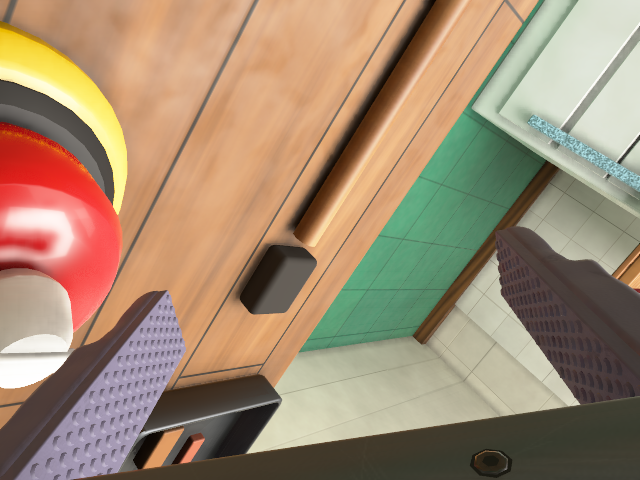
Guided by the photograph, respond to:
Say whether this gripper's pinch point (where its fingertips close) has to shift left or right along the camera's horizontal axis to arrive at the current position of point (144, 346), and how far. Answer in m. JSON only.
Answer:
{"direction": "left", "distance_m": 0.057}

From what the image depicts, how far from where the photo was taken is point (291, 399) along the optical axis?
2.182 meters

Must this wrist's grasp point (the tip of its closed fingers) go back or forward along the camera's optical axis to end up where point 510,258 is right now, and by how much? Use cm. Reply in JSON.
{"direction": "back", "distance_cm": 2.3}

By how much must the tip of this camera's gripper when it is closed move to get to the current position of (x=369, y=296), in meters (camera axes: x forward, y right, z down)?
(2.438, 0.235, 0.256)

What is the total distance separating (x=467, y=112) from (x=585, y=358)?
214.7cm

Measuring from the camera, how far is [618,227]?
9.114 ft

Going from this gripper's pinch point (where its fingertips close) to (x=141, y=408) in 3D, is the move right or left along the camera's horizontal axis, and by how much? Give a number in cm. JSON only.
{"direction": "left", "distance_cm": 5.5}

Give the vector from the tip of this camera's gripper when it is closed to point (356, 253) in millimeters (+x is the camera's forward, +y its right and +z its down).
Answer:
(311, 29, -6)

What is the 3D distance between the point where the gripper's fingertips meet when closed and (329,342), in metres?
2.524

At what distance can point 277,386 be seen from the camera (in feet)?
7.234

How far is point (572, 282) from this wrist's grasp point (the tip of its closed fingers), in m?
0.080

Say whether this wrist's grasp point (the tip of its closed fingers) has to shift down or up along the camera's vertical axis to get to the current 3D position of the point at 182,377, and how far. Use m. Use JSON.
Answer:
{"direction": "down", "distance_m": 0.094}

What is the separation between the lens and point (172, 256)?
344mm

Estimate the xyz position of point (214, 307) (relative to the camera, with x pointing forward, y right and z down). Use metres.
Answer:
(0.407, -0.079, 0.051)

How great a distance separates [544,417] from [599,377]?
4.7cm

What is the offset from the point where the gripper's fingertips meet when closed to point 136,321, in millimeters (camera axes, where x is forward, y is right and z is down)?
(-22, -60, 6)

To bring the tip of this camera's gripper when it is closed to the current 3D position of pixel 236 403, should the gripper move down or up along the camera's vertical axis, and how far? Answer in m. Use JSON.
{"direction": "down", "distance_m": 0.122}

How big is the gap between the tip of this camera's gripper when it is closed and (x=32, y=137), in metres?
0.123

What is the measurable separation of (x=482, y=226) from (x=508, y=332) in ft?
2.064

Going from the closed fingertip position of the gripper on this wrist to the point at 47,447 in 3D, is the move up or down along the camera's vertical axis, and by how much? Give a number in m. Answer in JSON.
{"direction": "down", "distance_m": 0.024}
